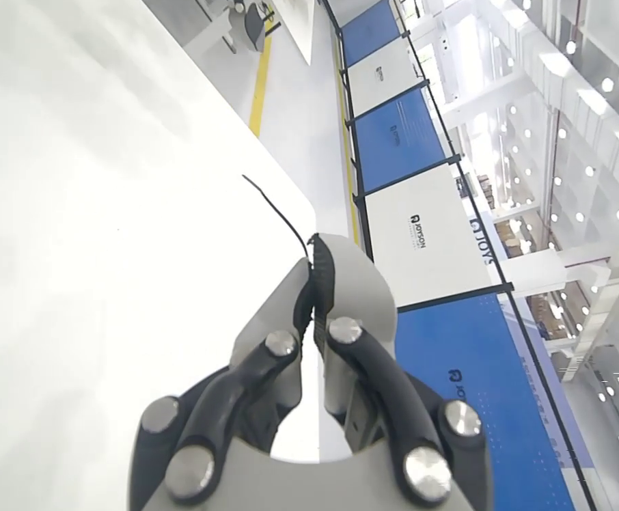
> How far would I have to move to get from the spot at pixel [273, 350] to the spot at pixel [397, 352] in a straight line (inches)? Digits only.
94.7
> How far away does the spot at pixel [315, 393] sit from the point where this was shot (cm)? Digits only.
50.8
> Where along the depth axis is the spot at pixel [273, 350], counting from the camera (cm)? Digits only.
8.4
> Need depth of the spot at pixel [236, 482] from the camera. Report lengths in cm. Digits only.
6.0
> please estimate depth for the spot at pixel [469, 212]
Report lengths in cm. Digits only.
241.4
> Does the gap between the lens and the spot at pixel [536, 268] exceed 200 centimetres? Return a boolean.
true
